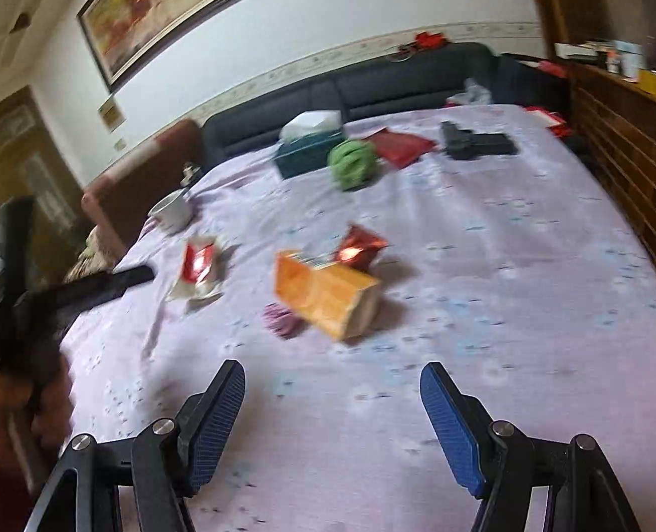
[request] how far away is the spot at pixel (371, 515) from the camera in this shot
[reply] 137 mm
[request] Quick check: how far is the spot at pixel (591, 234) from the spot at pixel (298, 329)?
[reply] 310 mm
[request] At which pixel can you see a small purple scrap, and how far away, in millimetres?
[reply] (280, 320), 265 mm
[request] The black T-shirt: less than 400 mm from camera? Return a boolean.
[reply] I can't find the black T-shirt in this picture.
